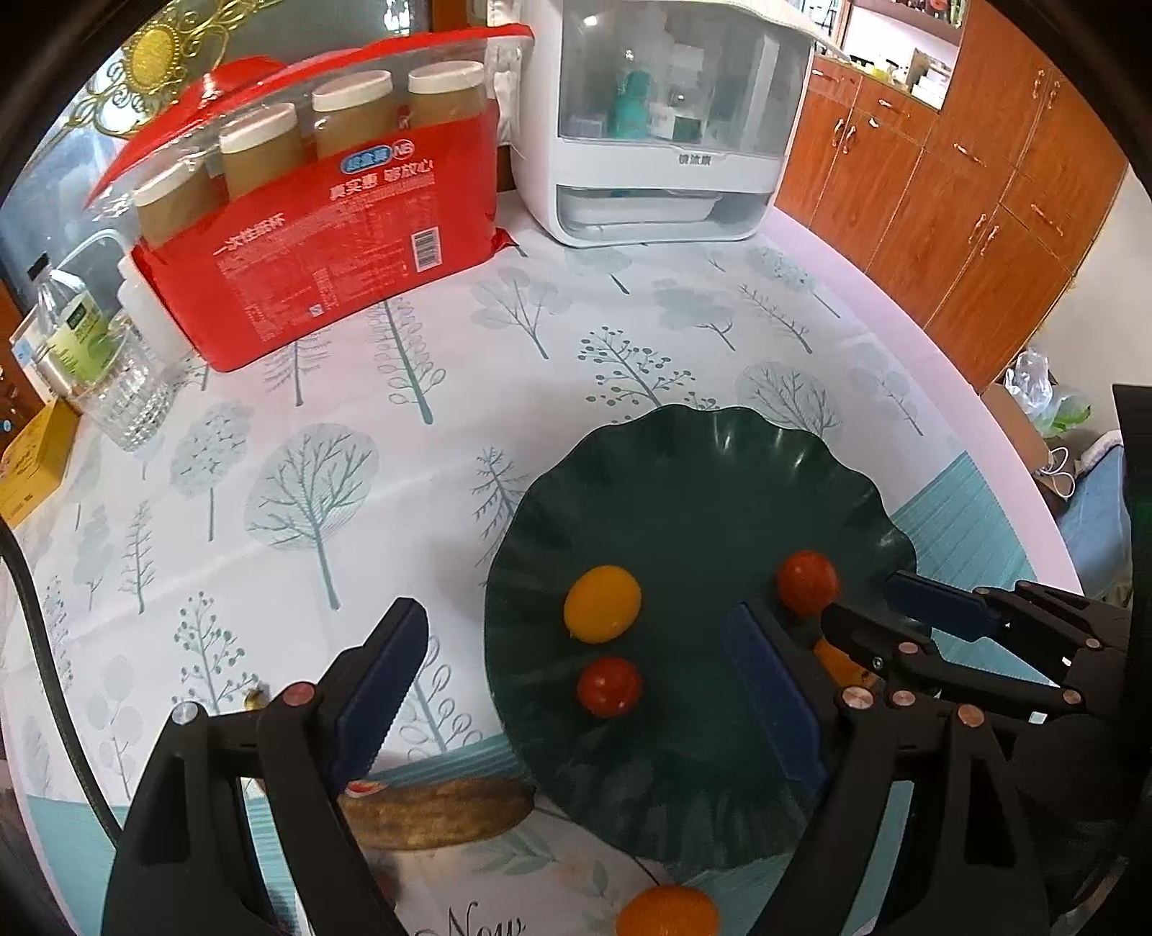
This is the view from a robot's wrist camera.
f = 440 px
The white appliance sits 26 centimetres from the camera.
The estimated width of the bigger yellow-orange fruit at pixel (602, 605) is 4 centimetres.
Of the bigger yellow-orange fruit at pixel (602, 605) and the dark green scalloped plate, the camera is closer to the bigger yellow-orange fruit.
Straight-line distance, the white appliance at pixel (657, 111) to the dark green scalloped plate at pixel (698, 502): 32 centimetres.
